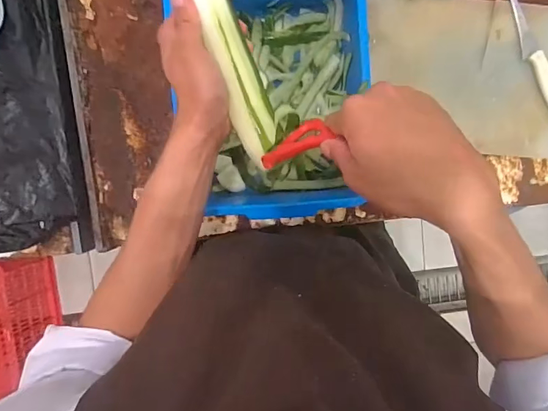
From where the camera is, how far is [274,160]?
0.363 meters

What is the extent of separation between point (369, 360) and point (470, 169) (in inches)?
5.57

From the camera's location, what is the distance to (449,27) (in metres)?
0.568

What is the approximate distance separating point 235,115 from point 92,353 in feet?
0.785

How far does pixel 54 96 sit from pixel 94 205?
6.17 inches

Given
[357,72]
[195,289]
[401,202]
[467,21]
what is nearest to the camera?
[401,202]

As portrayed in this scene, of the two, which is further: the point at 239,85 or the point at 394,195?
the point at 239,85

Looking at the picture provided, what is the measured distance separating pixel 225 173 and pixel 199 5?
0.255 metres

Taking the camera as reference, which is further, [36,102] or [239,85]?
[36,102]

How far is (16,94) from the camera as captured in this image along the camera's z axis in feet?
1.974

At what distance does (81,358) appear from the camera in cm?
35.6

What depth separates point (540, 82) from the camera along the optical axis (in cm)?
56.1

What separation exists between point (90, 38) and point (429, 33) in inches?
18.85

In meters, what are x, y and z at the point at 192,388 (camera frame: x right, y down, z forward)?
(-0.044, 0.104, 0.233)

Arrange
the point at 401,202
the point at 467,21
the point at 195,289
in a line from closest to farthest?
the point at 401,202 → the point at 195,289 → the point at 467,21

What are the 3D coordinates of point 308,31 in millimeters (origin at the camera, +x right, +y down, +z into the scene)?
(54, -246, 575)

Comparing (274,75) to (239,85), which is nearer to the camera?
(239,85)

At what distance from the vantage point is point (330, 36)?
570 mm

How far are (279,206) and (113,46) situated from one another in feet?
1.091

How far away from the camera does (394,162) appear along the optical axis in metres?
0.246

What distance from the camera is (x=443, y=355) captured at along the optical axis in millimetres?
279

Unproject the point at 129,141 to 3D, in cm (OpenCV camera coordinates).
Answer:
(-19.8, -9.0, 61.0)

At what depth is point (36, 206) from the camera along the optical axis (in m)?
0.614
